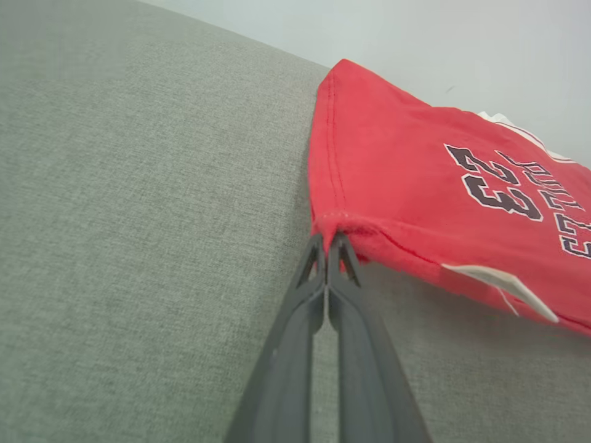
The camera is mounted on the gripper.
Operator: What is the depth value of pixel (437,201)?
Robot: 21.6 cm, roughly.
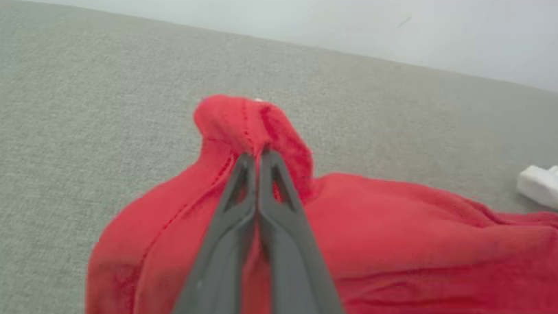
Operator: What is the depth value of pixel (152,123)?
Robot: 22.0 cm, roughly.
